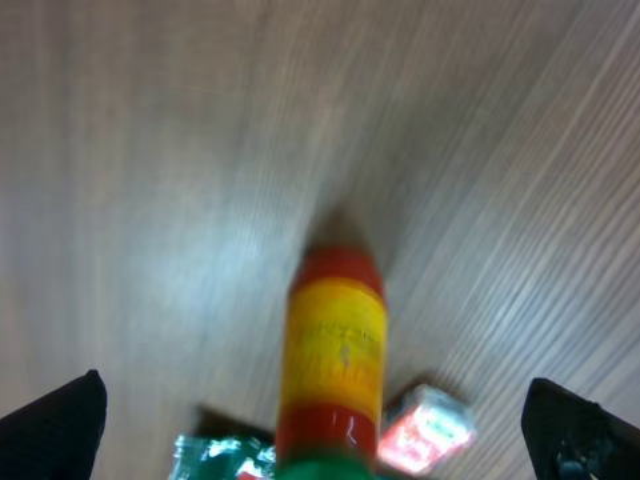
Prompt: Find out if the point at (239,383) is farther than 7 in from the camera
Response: Yes

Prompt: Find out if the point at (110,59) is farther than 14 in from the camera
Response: No

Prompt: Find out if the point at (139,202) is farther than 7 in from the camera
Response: Yes

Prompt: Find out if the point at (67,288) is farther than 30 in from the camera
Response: No

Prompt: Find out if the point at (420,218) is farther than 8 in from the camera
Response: Yes

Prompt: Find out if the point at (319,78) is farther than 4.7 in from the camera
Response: Yes

